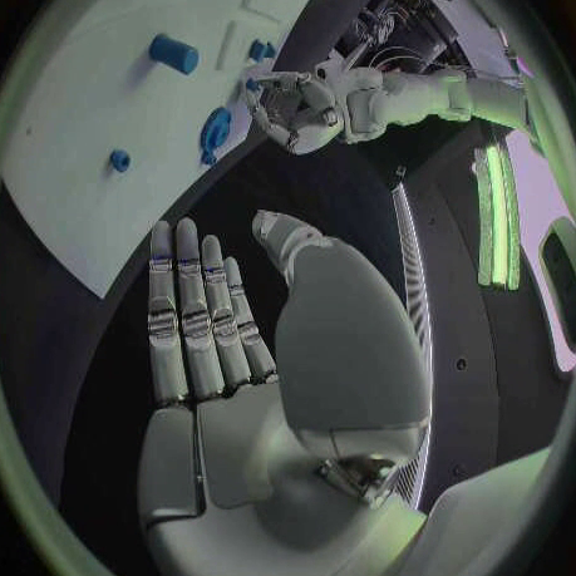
**Ranking the surface at <153, 178> and the surface at <409, 249> by distance from the camera, which comes out farther?**
It would be the surface at <409, 249>.

**Ranking the surface at <152, 197> and the surface at <210, 172> by distance from the camera, which comes out farther?**
It would be the surface at <210, 172>.

**Ranking the surface at <400, 218> and the surface at <202, 114> by distance from the camera, which comes out farther?**
It would be the surface at <400, 218>.

**Depth to the surface at <176, 124>, please. In centimetres, please. Round it.**
About 13 centimetres from the camera.

**Compute the norm of the vector from the surface at <400, 218> to the surface at <202, 114>. In centimetres, please. Round it.**
Best guess: 294 centimetres.

